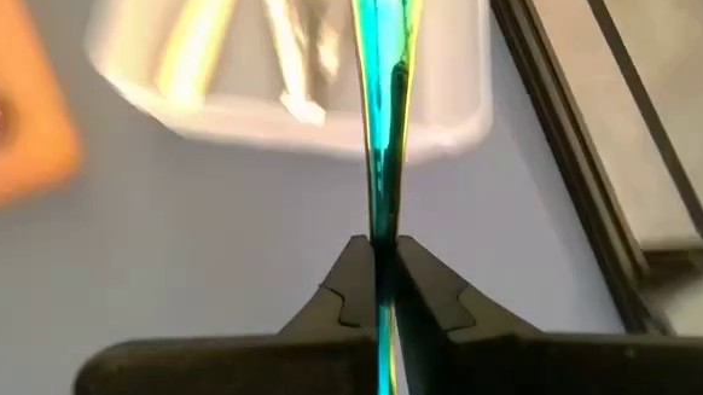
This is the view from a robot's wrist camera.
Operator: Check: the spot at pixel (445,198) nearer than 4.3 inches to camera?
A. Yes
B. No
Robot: B
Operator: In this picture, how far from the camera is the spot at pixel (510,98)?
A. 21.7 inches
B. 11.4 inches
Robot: B
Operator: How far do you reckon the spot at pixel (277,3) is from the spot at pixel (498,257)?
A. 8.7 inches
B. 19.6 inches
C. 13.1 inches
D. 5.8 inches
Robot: A
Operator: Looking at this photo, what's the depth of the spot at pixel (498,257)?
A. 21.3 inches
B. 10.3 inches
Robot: B
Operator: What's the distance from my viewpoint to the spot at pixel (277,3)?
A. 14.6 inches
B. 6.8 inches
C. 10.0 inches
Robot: C
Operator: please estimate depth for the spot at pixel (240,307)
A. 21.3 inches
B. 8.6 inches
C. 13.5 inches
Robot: B
